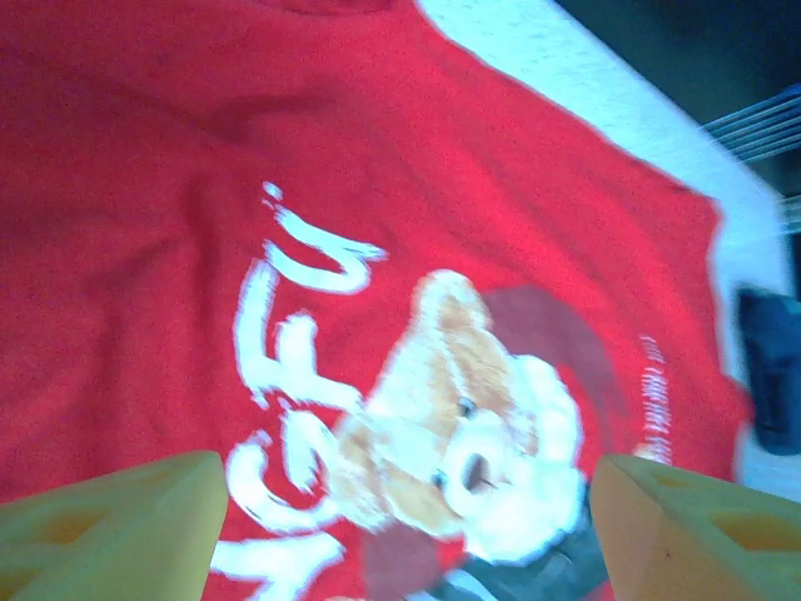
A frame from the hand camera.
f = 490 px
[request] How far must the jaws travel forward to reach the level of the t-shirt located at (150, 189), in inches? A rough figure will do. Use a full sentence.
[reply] For the fingertips to be even with the t-shirt located at (150, 189), the arm must advance 4 inches.
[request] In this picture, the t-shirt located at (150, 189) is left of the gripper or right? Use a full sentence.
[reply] Horizontally, the t-shirt located at (150, 189) is offset from the gripper to the left.
